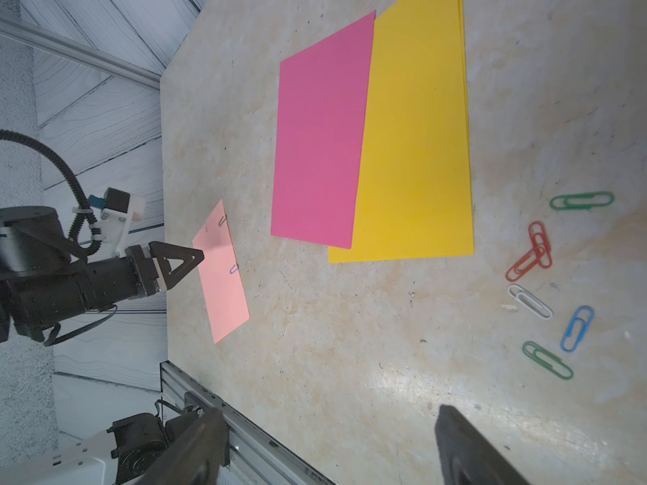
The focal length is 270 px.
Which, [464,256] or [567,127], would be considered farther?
[464,256]

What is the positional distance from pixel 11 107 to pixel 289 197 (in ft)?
2.182

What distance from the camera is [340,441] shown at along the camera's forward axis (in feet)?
0.949

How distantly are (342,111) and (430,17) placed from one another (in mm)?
101

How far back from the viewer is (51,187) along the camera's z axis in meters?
0.615

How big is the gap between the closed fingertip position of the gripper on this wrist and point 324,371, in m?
0.231

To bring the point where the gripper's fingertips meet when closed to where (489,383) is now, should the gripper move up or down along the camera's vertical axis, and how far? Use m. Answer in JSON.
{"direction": "down", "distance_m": 0.040}

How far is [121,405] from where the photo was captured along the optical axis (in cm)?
66.9

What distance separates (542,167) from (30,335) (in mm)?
490

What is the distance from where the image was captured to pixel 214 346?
509 mm

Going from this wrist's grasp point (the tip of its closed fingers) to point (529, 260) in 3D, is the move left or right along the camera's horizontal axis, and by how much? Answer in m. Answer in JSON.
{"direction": "right", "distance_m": 0.132}

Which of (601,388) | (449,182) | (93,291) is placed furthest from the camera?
(93,291)

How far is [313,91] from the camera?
32.2 centimetres

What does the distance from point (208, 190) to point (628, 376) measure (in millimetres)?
569

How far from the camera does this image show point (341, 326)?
0.948 ft

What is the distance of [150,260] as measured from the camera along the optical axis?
36.3 cm

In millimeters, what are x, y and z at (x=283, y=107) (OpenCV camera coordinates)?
(-51, -161, 362)

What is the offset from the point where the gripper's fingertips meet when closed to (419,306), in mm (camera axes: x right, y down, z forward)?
(78, -4, 135)

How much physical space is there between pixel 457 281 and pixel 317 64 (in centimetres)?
26.5

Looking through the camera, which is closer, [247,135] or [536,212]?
[536,212]

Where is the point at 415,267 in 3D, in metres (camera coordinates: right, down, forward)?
(0.079, 0.021, 0.230)

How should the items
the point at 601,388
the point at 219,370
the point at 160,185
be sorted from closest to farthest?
the point at 601,388 < the point at 219,370 < the point at 160,185

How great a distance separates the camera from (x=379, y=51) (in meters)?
0.258

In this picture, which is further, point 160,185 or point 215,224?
point 160,185

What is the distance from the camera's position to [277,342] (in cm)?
37.0

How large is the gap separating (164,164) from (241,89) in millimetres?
388

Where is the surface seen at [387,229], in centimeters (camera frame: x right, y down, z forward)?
(5.9, -1.0, 24.9)
